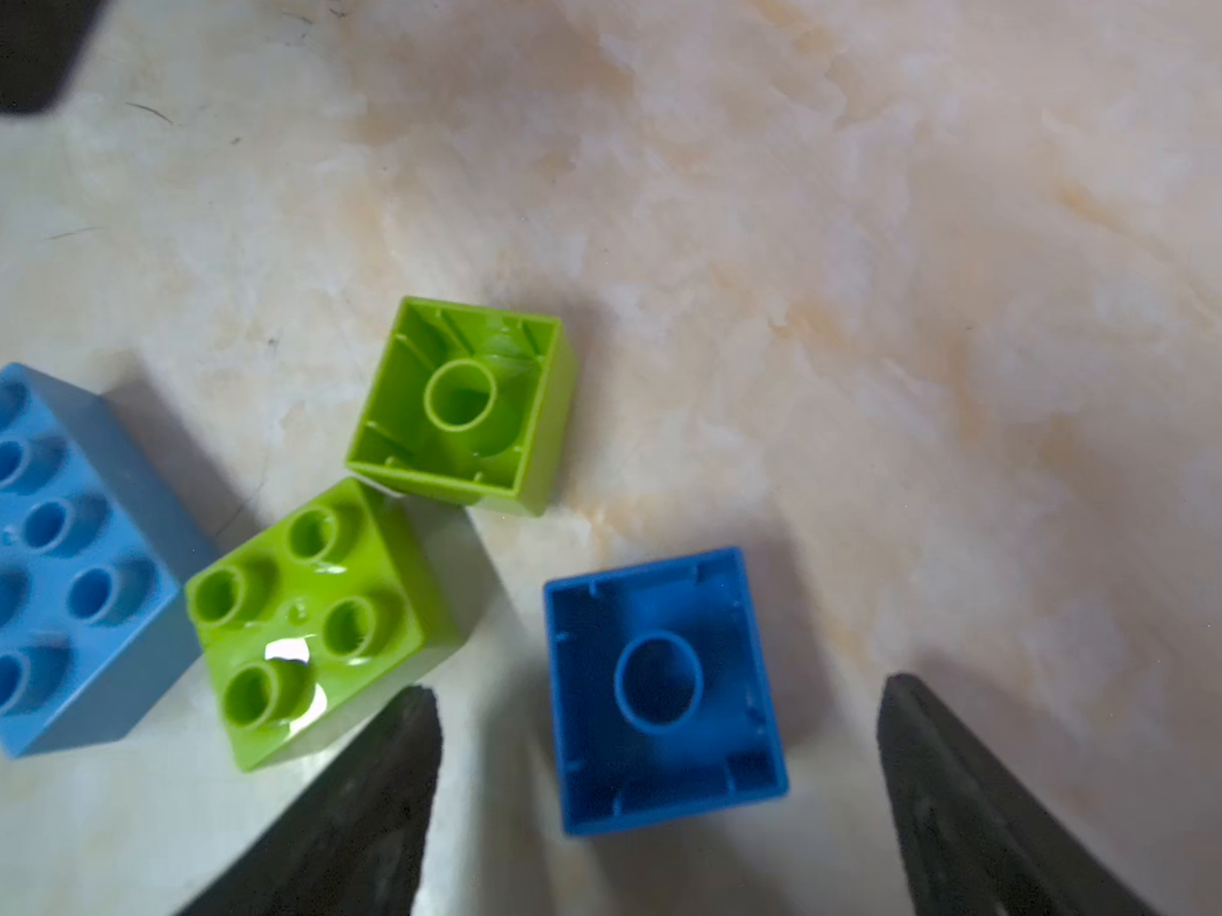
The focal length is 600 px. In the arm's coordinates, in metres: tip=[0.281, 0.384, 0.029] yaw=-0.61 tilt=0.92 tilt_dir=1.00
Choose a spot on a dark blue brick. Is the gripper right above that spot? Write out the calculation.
Dark blue brick: pixel (662, 691)
Going straight down, the gripper lands at: (662, 717)
Offset right in the picture ≈ 0.000 m
Offset up in the picture ≈ 0.004 m
Picture right, in the arm's axes = (cos(yaw), sin(yaw)) = (cos(-0.61), sin(-0.61)) = (0.820, -0.573)
Picture up, in the arm's axes = (-sin(yaw), cos(yaw)) = (0.573, 0.820)
Move = offset right × picture right + offset up × picture up = 0.000 × (0.820, -0.573) + 0.004 × (0.573, 0.820) = (0.002, 0.003) m
New position = tip + move = (0.281, 0.384) + (0.002, 0.003) = (0.283, 0.387) m
Distance to move = √(0.002² + 0.003²) = 0.004 m
Lined up (within 0.02 m)? 0.004 < 0.02, so yes
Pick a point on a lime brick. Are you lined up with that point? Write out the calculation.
Lime brick: pixel (314, 622)
Going straight down, the gripper lands at: (662, 717)
Offset right in the picture ≈ -0.057 m
Offset up in the picture ≈ 0.012 m
Picture right, in the arm's axes = (cos(yaw), sin(yaw)) = (cos(-0.61), sin(-0.61)) = (0.820, -0.573)
Picture up, in the arm's axes = (-sin(yaw), cos(yaw)) = (0.573, 0.820)
Move = offset right × picture right + offset up × picture up = -0.057 × (0.820, -0.573) + 0.012 × (0.573, 0.820) = (-0.040, 0.043) m
New position = tip + move = (0.281, 0.384) + (-0.040, 0.043) = (0.241, 0.427) m
Distance to move = √((-0.040)² + 0.043²) = 0.059 m
Lined up (within 0.02 m)? 0.059 ≥ 0.02, so no
